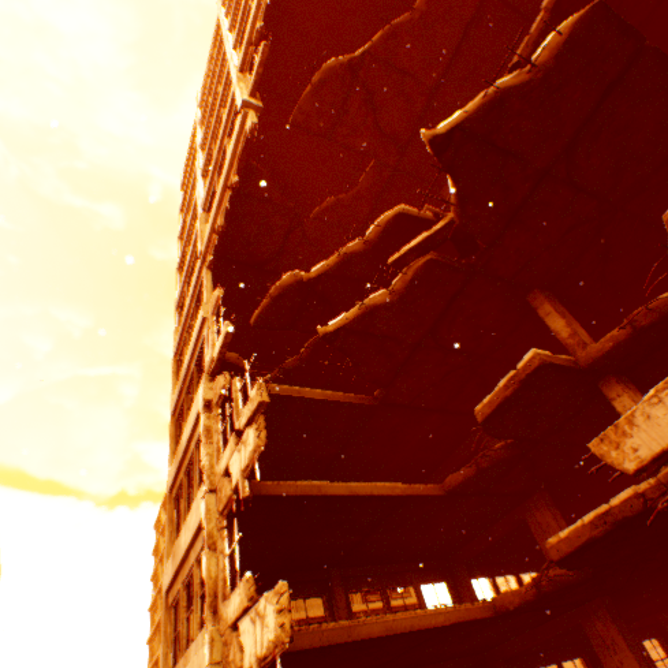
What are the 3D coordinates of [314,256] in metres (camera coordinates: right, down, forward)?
(-0.70, -2.85, 16.40)

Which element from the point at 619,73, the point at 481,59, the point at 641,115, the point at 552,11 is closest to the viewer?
the point at 619,73

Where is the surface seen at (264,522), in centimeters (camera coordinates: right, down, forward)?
(-170, 464, 1052)

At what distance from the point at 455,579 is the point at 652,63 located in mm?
15673

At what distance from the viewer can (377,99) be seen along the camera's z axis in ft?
43.4

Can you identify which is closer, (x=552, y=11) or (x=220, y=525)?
(x=220, y=525)

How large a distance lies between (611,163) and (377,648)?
11.5 meters

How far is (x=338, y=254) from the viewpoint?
12329mm

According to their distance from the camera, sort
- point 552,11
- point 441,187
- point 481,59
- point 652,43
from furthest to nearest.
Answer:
point 441,187 → point 481,59 → point 652,43 → point 552,11

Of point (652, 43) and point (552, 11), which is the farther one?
point (652, 43)

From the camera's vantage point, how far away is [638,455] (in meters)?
4.02

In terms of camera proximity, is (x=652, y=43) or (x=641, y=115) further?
(x=652, y=43)

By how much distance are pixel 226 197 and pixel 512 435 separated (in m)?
10.6

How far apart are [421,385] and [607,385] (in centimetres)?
511

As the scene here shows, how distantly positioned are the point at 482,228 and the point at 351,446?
27.4ft

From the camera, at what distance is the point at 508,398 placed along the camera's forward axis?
9.13 meters

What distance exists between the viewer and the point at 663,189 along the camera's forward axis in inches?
398

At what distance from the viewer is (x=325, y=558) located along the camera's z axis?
43.1ft

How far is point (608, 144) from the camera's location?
9017 millimetres

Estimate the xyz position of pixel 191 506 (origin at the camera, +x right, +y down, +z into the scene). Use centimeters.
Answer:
(-354, 432, 1077)

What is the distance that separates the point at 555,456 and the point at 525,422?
2689 millimetres

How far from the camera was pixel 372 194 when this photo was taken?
15241mm

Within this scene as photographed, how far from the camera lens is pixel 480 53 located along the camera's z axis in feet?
42.6
